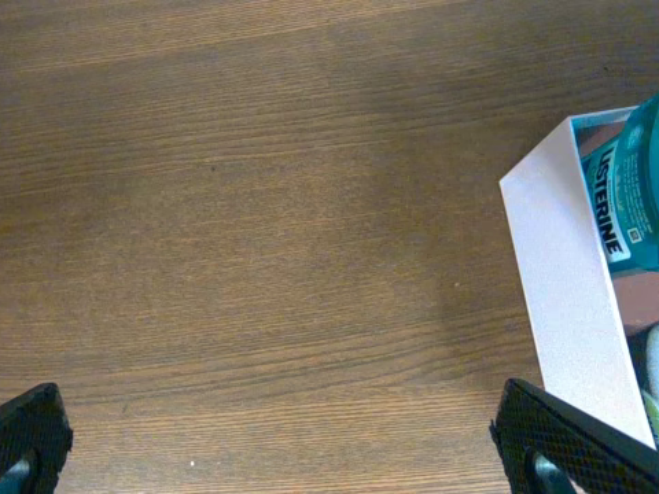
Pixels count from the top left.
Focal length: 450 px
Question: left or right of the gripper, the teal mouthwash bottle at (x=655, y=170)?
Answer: Right

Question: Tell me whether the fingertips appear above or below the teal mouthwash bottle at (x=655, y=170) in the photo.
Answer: Below

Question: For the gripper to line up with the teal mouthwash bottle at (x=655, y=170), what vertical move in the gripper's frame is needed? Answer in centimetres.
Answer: 2.2cm up

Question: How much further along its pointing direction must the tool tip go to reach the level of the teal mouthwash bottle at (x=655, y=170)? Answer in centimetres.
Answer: Approx. 10.2cm

